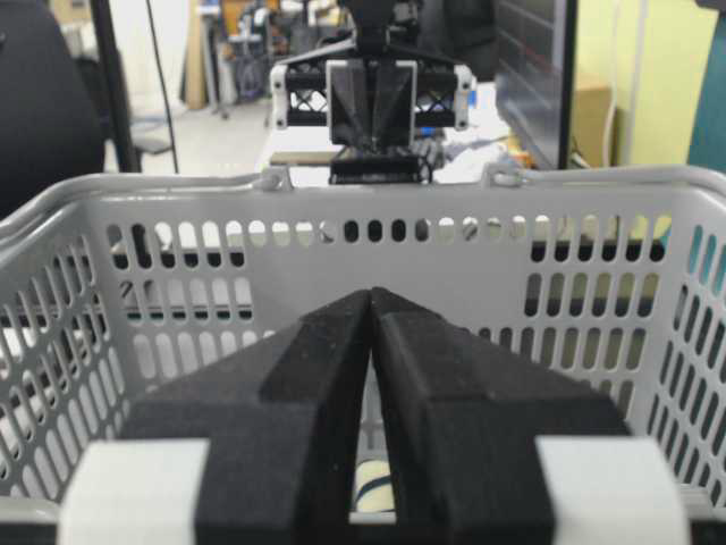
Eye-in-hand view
The distance from the surface at (75, 196) to the surface at (157, 186) is 5.2 cm.
The surface at (498, 304) lies at roughly 50.5 cm from the camera.
The surface at (724, 496) sits 7.8 cm from the camera.
Between the surface at (716, 471) and the surface at (126, 182), the one lying at greater depth is the surface at (126, 182).
